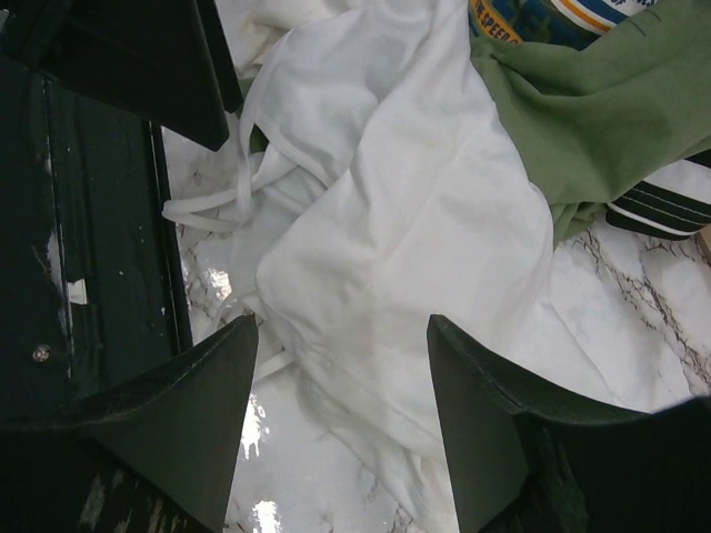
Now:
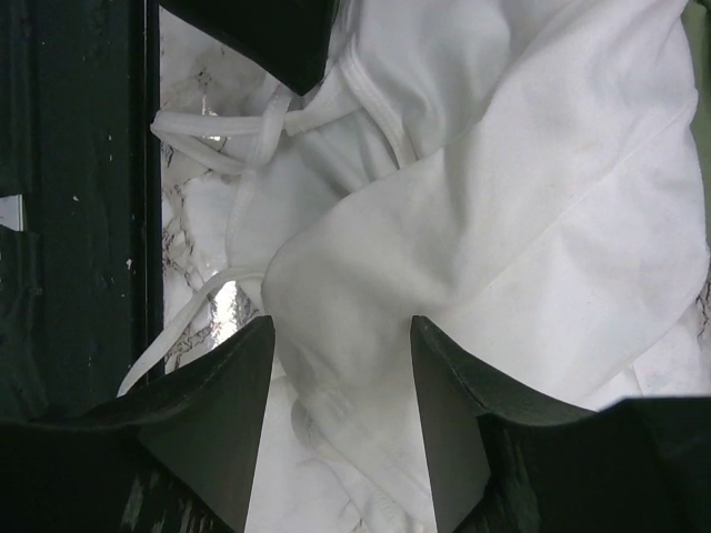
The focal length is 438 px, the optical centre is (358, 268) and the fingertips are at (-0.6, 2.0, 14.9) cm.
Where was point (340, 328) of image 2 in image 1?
[310, 293]
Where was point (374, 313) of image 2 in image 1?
[332, 279]
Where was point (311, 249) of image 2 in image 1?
[281, 247]
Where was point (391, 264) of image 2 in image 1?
[334, 244]
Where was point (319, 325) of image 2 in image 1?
[296, 298]
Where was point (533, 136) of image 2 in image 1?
[397, 145]
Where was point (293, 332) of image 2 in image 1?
[280, 308]
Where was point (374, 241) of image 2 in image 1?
[321, 233]
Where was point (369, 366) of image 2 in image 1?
[337, 317]
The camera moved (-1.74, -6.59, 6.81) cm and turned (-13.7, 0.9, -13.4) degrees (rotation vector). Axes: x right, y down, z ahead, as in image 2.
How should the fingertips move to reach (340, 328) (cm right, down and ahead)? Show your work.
In image 1: (310, 293)
Lens distortion: small
With the camera's turn undone = (310, 293) rotated by (13.7, -0.9, 13.4) degrees = (310, 175)
Disparity in y = 175 - 328 = -153 px
Pixels from centre = 175 - 268 = -93 px
Depth = (focal length * move down - pixels from centre * move ahead) / disparity = (438 * (-6.59) - (-93) * 6.81) / (-153) = (-2886.42 - (-633.33)) / (-153) = -2253.09 / (-153) = 14.7 cm
Right of the camera = (x - centre x) * depth / focal length = (340 - 358) * 14.7 / 438 = -0.6 cm
Down from the camera = (y - centre y) * depth / focal length = (328 - 268) * 14.7 / 438 = 2.0 cm
Offset = (right, down, depth) - fingertips = (-0.6, 2.0, 14.7) - (-0.6, 2.0, 14.9) = (0.0, 0.0, -0.2) cm
Between the fingers? yes
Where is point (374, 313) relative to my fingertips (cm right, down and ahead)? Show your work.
In image 1: (332, 279)
Lens distortion: small
With the camera's turn undone = (332, 279) rotated by (13.7, -0.9, 13.4) degrees = (335, 166)
Disparity in y = 166 - 313 = -147 px
Pixels from centre = 166 - 268 = -102 px
Depth = (focal length * move down - pixels from centre * move ahead) / disparity = (438 * (-6.59) - (-102) * 6.81) / (-147) = (-2886.42 - (-694.62)) / (-147) = -2191.8 / (-147) = 14.9 cm
Right of the camera = (x - centre x) * depth / focal length = (374 - 358) * 14.9 / 438 = 0.5 cm
Down from the camera = (y - centre y) * depth / focal length = (313 - 268) * 14.9 / 438 = 1.5 cm
Offset = (right, down, depth) - fingertips = (0.5, 1.5, 14.9) - (-0.6, 2.0, 14.9) = (1.1, -0.5, 0.0) cm
Between the fingers? yes
